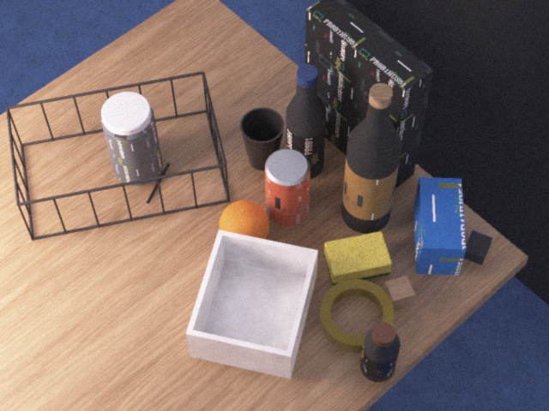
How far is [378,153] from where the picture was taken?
1.407m

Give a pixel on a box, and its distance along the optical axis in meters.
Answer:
(439, 226), 1.489 meters

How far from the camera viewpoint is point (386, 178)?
1453mm

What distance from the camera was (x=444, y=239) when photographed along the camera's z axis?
1.477 m

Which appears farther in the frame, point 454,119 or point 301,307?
point 454,119

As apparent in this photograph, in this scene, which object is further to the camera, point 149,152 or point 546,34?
point 546,34

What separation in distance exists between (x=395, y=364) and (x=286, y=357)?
154 mm

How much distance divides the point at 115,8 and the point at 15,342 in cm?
151.4

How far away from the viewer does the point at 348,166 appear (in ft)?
4.794

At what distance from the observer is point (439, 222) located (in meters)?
1.493

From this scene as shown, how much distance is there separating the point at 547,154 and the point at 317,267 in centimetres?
66.0

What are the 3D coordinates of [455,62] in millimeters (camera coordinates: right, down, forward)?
(358, -282, 2028)

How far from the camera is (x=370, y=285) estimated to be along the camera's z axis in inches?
59.10

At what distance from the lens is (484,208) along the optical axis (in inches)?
89.64

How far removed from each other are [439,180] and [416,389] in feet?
2.654

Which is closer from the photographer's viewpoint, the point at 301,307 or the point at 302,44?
the point at 301,307

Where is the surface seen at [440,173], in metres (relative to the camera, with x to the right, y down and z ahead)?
(0.377, -0.073, 2.331)

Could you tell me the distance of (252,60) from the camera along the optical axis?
69.29 inches
